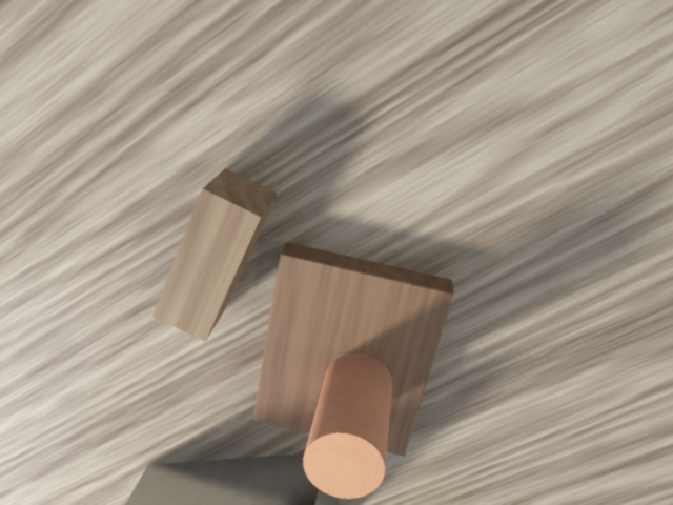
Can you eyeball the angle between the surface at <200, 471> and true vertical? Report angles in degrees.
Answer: 0
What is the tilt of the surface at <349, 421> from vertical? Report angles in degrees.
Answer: 0
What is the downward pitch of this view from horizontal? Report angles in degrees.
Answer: 66
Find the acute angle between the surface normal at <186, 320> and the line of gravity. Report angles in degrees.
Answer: 0
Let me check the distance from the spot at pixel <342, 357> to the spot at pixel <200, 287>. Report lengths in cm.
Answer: 7.3
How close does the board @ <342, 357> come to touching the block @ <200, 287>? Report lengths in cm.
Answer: 1.3
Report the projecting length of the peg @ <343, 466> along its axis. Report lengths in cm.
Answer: 5.7
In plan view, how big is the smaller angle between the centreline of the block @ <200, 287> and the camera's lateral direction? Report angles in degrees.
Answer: 65
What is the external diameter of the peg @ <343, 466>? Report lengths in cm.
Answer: 3.2
